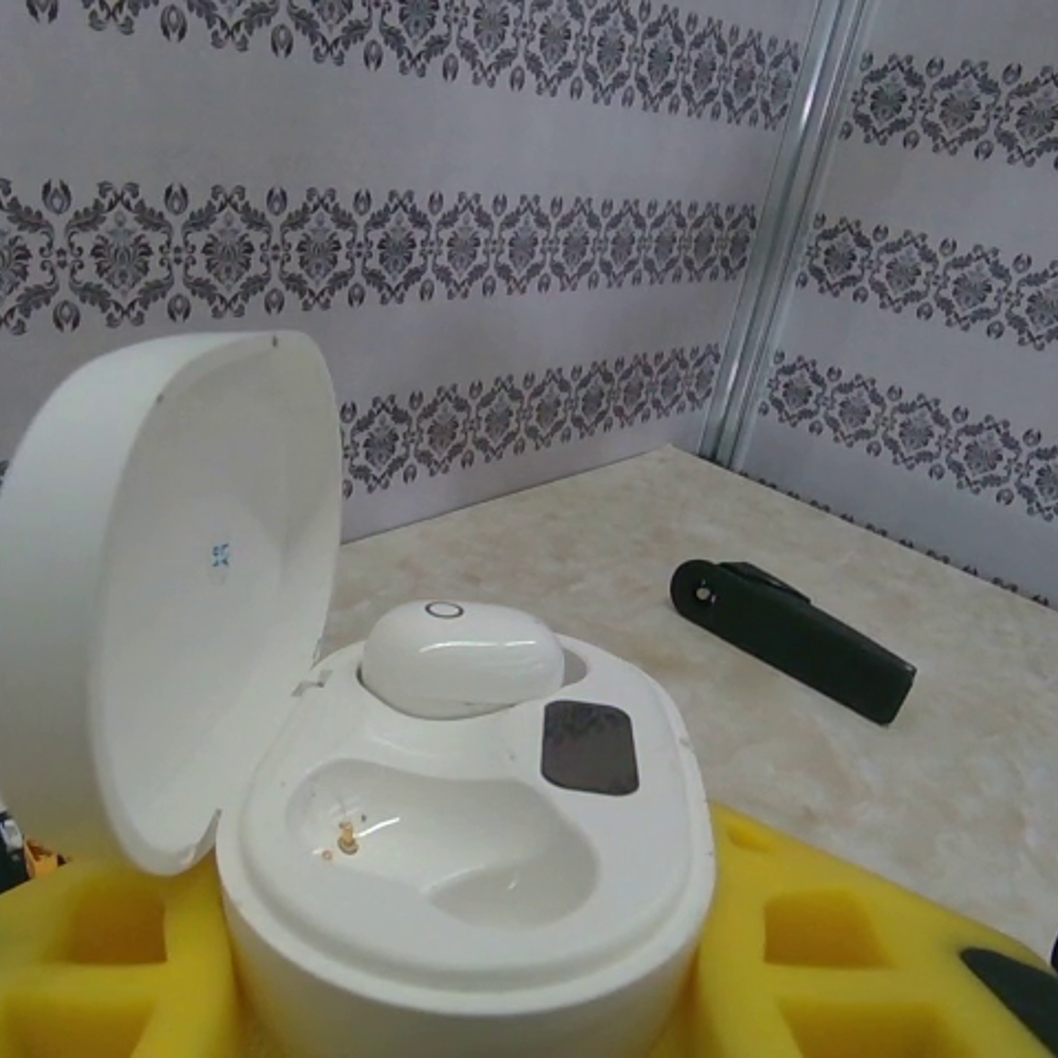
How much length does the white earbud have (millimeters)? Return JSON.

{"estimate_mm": 20}

